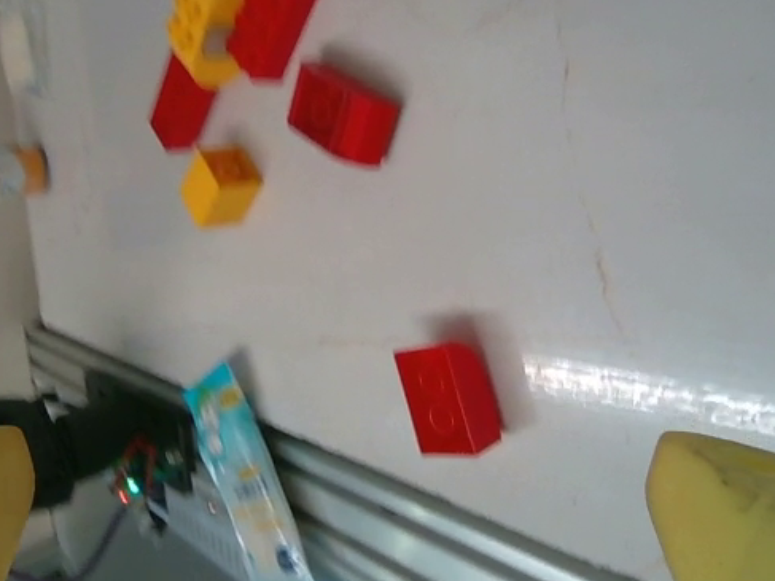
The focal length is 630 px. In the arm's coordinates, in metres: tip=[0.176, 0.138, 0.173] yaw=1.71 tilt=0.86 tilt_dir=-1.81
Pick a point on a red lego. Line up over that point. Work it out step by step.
Red lego: at (446, 378)
Spot straight below the gripper: (705, 278)
Offset right in the picture: about -0.088 m
Offset up in the picture: about -0.055 m
Picture right, in the arm's axes = (cos(yaw), sin(yaw)) = (cos(1.71), sin(1.71)) = (-0.139, 0.990)
Picture up, in the arm's axes = (-sin(yaw), cos(yaw)) = (-0.990, -0.139)
Move = offset right * picture right + offset up * picture up = -0.088 * (-0.139, 0.990) + (-0.055) * (-0.990, -0.139) = (0.067, -0.079) m
New position = tip + move = (0.176, 0.138) + (0.067, -0.079) = (0.243, 0.059) m
Distance to move = sqrt(0.067^2 + (-0.079)^2) = 0.104 m
Lined up already (within 0.02 m)? 0.104 >= 0.02, so no
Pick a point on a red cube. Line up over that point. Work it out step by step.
Red cube: at (350, 120)
Spot straight below the gripper: (705, 278)
Offset right in the picture: about -0.145 m
Offset up in the picture: about 0.051 m
Picture right, in the arm's axes = (cos(yaw), sin(yaw)) = (cos(1.71), sin(1.71)) = (-0.139, 0.990)
Picture up, in the arm's axes = (-sin(yaw), cos(yaw)) = (-0.990, -0.139)
Move = offset right * picture right + offset up * picture up = -0.145 * (-0.139, 0.990) + 0.051 * (-0.990, -0.139) = (-0.030, -0.151) m
New position = tip + move = (0.176, 0.138) + (-0.030, -0.151) = (0.146, -0.013) m
Distance to move = sqrt((-0.030)^2 + (-0.151)^2) = 0.154 m
Lined up already (within 0.02 m)? 0.154 >= 0.02, so no
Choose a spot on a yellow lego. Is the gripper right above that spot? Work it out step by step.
Yellow lego: at (223, 183)
Spot straight below the gripper: (705, 278)
Offset right in the picture: about -0.242 m
Offset up in the picture: about 0.015 m
Picture right, in the arm's axes = (cos(yaw), sin(yaw)) = (cos(1.71), sin(1.71)) = (-0.139, 0.990)
Picture up, in the arm's axes = (-sin(yaw), cos(yaw)) = (-0.990, -0.139)
Move = offset right * picture right + offset up * picture up = -0.242 * (-0.139, 0.990) + 0.015 * (-0.990, -0.139) = (0.019, -0.242) m
New position = tip + move = (0.176, 0.138) + (0.019, -0.242) = (0.195, -0.104) m
Distance to move = sqrt(0.019^2 + (-0.242)^2) = 0.243 m
Lined up (within 0.02 m)? 0.243 >= 0.02, so no
